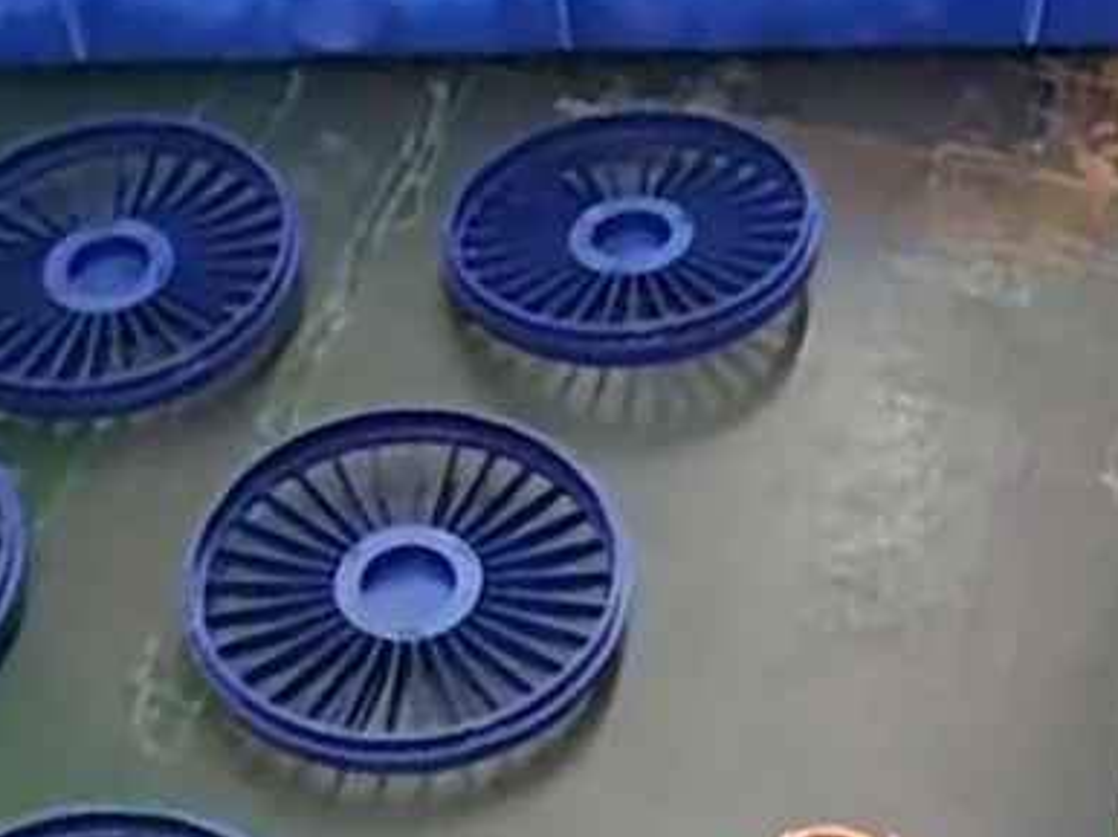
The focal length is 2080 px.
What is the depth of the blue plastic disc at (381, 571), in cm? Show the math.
Endpoints: (187, 594), (628, 594)
True size: about 9.0 cm
Size in the image = 628 - 187 = 441 px
Distance = focal length * true size / size in the image = 2080 * 9.0 / 441 = 42.4 cm
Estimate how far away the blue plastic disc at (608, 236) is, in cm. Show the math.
Endpoints: (443, 236), (818, 236)
True size: about 8.9 cm
Size in the image = 818 - 443 = 375 px
Distance = focal length * true size / size in the image = 2080 * 8.9 / 375 = 49.4 cm
